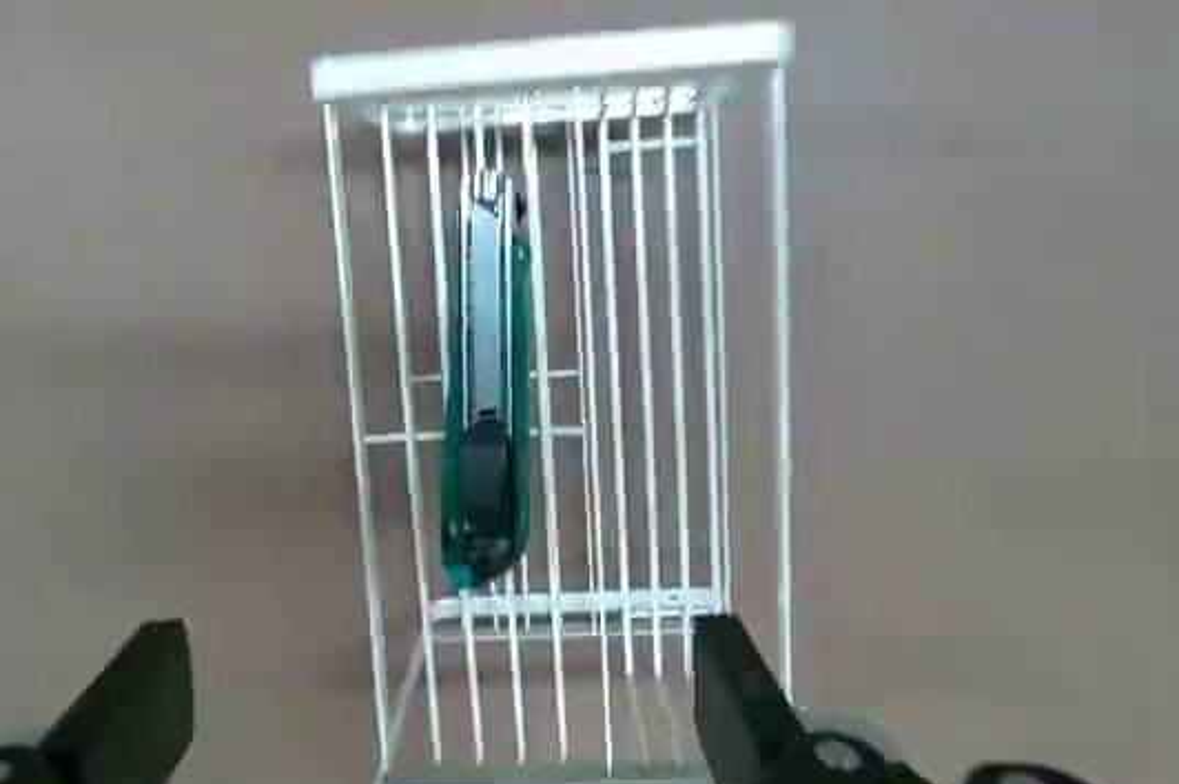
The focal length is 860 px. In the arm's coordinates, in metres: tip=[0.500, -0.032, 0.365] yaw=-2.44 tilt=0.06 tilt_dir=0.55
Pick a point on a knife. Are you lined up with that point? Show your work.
Knife: pixel (484, 395)
Going straight down, the gripper lands at: (512, 384)
Offset right in the picture ≈ -0.013 m
Offset up in the picture ≈ -0.005 m
Picture right, in the arm's axes = (cos(yaw), sin(yaw)) = (cos(-2.44), sin(-2.44)) = (-0.764, -0.645)
Picture up, in the arm's axes = (-sin(yaw), cos(yaw)) = (0.645, -0.764)
Move = offset right × picture right + offset up × picture up = -0.013 × (-0.764, -0.645) + (-0.005) × (0.645, -0.764) = (0.007, 0.012) m
Goal = tip + move = (0.500, -0.032) + (0.007, 0.012) = (0.507, -0.020) m
Length of the move = √(0.007² + 0.012²) = 0.014 m
Lined up (within 0.02 m)? 0.014 < 0.02, so yes
